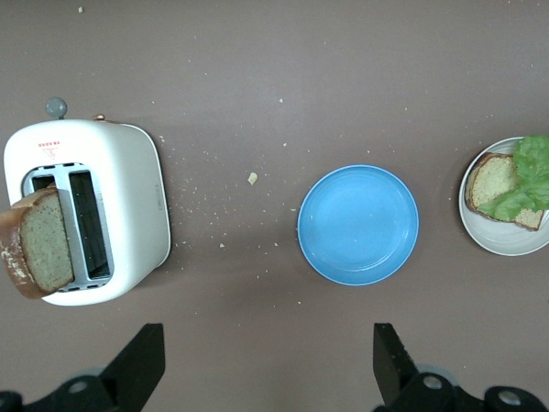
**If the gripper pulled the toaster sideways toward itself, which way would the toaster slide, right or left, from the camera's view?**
right

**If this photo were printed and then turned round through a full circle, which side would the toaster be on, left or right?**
left

